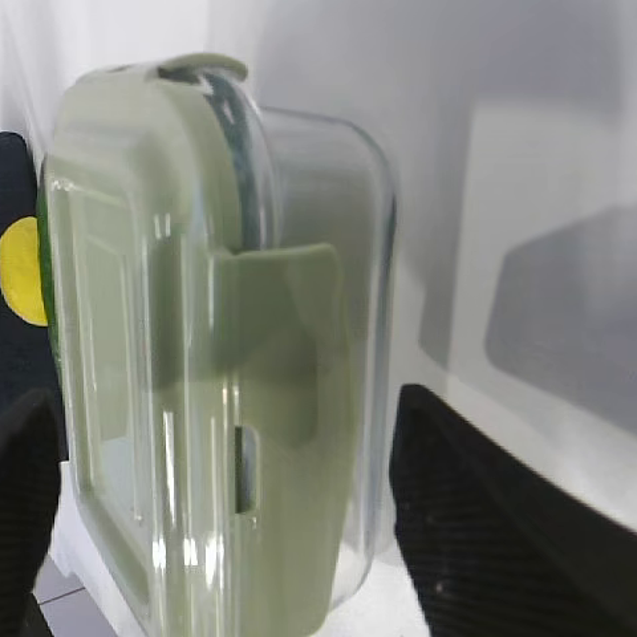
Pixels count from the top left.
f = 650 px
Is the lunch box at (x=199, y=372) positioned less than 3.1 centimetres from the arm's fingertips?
yes
